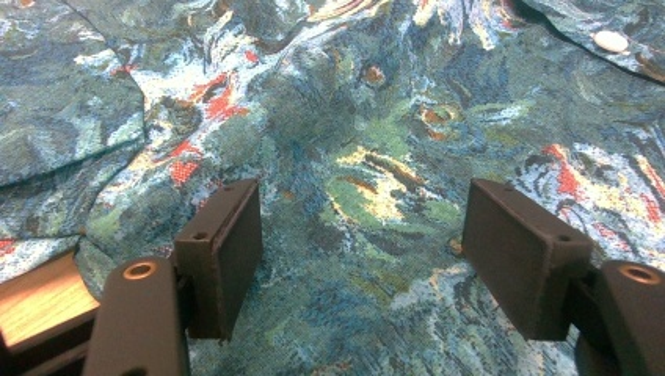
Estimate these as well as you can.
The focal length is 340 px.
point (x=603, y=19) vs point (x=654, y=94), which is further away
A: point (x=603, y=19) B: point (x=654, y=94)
A
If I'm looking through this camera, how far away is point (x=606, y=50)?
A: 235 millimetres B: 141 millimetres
B
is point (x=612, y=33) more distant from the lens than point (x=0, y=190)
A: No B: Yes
B
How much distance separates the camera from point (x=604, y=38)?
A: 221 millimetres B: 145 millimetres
B
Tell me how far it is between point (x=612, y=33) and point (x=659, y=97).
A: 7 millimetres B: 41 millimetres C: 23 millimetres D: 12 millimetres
B
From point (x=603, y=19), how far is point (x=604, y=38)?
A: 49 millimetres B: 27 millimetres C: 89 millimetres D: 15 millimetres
D
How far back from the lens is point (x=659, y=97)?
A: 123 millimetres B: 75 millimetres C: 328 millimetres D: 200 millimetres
A
